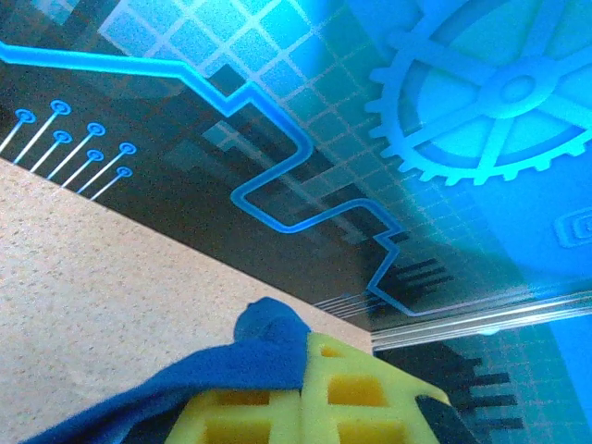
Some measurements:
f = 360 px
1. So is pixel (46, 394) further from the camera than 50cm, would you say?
No
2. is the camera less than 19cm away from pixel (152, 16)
No
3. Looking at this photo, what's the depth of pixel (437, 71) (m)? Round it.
Roughly 0.33m.
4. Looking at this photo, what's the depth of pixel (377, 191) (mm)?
The depth is 475mm.
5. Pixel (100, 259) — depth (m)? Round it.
I'd estimate 0.46m.
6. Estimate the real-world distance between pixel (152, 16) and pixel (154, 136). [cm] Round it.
That's roughly 13cm.
